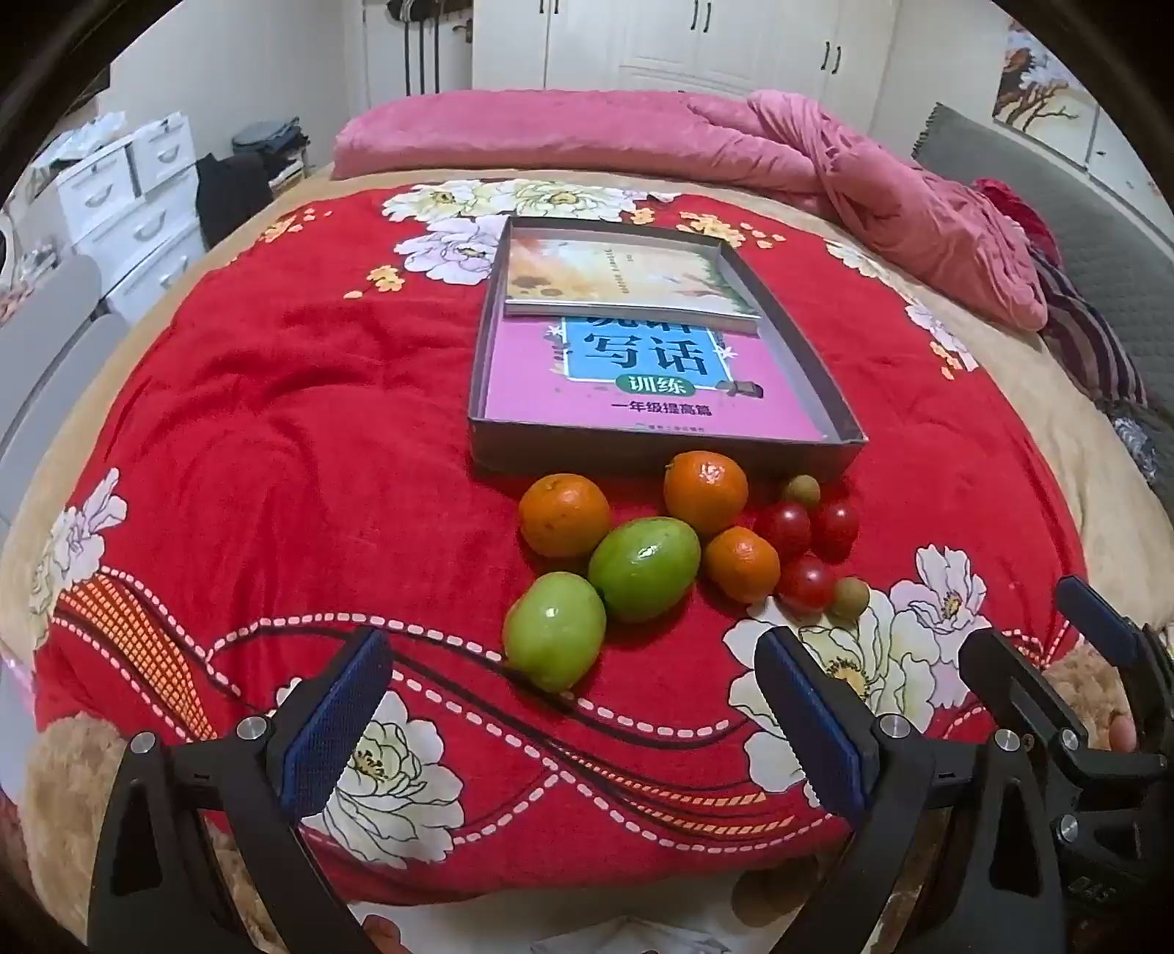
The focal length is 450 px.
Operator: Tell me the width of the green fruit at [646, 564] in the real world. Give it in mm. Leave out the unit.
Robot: 49
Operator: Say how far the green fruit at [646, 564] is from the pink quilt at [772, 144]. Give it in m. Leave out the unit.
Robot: 0.908
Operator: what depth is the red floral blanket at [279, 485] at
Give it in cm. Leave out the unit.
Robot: 21.0
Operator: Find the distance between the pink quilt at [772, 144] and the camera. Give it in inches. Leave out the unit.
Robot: 24.1
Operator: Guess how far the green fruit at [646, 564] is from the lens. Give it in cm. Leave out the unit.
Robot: 18.3
